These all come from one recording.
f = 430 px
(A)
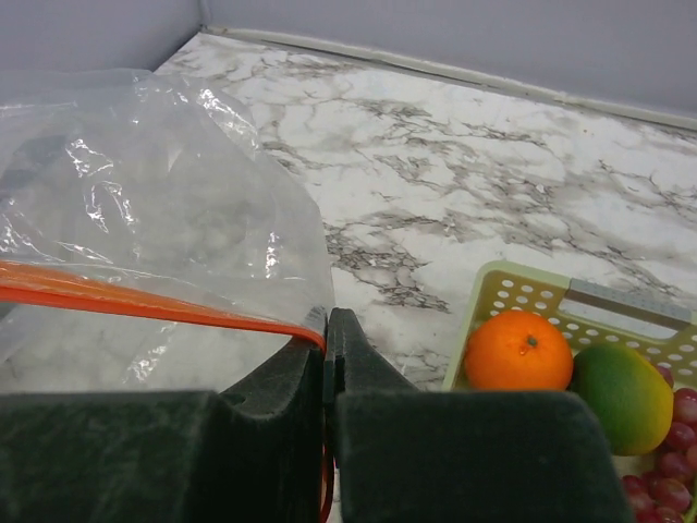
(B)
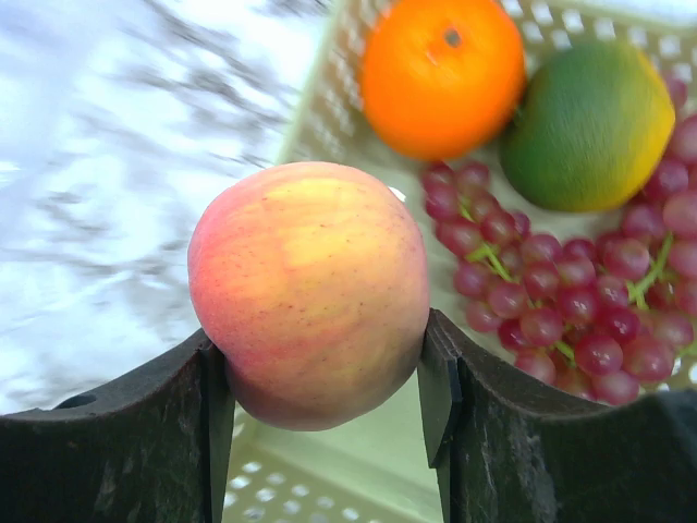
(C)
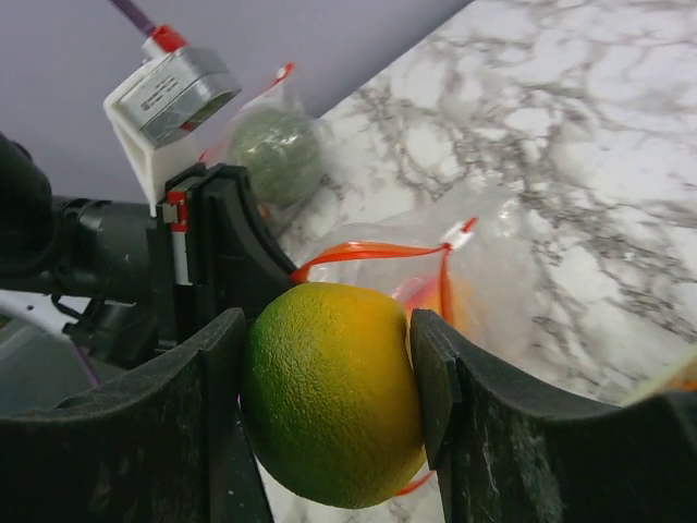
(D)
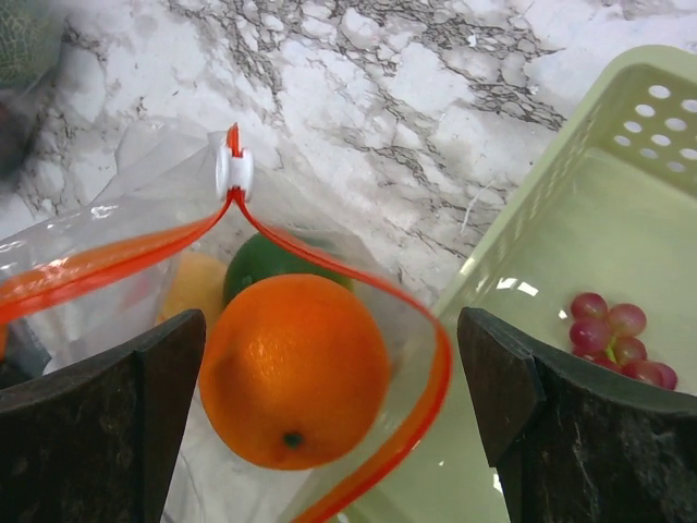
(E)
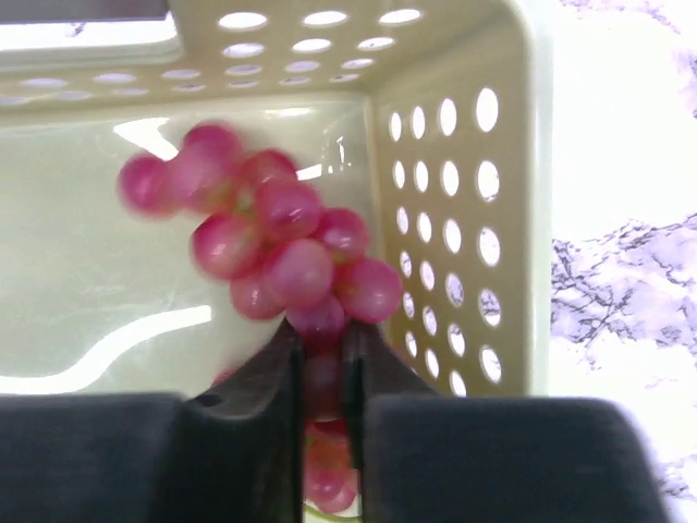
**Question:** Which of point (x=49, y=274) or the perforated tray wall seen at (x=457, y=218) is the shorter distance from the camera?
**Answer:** perforated tray wall seen at (x=457, y=218)

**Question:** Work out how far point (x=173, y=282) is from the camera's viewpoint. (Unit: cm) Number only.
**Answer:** 14.9

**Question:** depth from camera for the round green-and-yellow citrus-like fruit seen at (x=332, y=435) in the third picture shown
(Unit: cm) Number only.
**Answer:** 11.0

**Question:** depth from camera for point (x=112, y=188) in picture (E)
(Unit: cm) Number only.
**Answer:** 13.7

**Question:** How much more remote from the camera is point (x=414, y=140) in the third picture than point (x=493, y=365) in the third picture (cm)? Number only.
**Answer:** 46.3

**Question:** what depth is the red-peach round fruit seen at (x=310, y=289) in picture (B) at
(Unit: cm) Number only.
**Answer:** 9.6

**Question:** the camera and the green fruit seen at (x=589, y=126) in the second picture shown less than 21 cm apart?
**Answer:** yes

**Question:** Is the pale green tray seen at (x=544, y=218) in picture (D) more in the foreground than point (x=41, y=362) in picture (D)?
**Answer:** no

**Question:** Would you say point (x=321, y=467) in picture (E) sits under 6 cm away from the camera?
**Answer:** no

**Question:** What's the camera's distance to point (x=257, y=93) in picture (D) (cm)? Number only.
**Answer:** 33.4

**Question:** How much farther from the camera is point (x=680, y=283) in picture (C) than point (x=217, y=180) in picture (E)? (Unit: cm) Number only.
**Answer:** 22.5

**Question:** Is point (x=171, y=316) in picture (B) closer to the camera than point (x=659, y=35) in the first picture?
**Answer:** yes

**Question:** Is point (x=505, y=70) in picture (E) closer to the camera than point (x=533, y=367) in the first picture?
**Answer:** yes

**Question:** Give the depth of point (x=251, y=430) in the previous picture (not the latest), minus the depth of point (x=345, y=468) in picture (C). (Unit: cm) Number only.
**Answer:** 2.9

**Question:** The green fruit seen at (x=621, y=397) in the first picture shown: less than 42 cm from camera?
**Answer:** yes

